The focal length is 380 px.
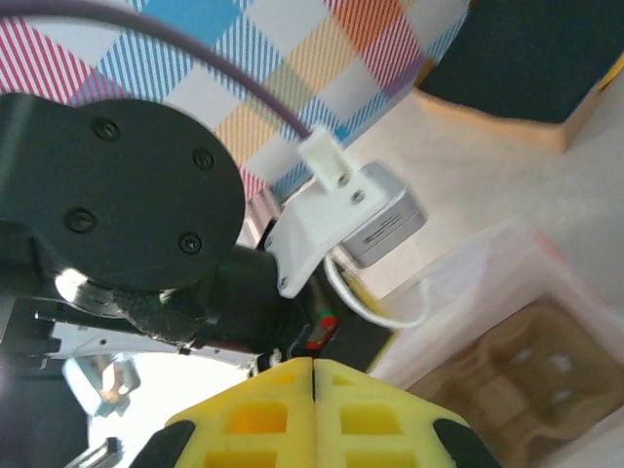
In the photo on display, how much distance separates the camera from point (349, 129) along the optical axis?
696 mm

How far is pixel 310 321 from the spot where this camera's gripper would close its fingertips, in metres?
0.087

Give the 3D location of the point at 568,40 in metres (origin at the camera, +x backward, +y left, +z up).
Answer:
(-0.450, -0.310, 0.231)

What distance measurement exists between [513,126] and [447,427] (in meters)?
0.481

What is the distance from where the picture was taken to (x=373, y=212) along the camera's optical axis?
175mm

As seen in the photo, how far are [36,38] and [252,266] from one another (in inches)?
16.21

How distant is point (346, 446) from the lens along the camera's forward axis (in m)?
0.057

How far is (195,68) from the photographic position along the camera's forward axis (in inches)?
19.69

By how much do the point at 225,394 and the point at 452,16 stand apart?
69.9 centimetres

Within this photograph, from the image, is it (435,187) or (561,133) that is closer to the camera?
(561,133)

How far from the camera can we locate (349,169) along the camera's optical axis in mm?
194

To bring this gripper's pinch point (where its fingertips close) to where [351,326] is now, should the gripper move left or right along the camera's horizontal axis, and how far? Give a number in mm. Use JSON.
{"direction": "right", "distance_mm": 21}

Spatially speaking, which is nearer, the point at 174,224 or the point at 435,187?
the point at 174,224

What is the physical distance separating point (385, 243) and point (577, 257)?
1.108 ft

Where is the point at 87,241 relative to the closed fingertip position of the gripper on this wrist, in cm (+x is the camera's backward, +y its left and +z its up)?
(-0.3, 5.7, 3.4)

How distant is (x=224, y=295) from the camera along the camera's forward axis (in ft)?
0.597

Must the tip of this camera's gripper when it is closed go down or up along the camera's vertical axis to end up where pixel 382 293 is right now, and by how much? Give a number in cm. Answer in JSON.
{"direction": "down", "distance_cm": 4.5}

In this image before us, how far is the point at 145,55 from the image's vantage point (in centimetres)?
46.4

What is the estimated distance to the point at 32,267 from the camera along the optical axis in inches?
4.72

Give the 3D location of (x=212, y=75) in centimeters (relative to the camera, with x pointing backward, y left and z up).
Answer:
(-51.8, 12.9, 21.7)

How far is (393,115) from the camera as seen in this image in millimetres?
609

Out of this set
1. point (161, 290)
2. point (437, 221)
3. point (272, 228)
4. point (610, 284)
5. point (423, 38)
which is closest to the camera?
point (161, 290)

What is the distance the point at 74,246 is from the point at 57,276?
2.0cm

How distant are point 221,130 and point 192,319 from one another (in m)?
0.473

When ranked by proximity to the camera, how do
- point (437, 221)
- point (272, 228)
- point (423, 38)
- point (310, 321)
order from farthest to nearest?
1. point (423, 38)
2. point (437, 221)
3. point (272, 228)
4. point (310, 321)

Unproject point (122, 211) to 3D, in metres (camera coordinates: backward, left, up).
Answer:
(-0.102, 0.049, 0.006)
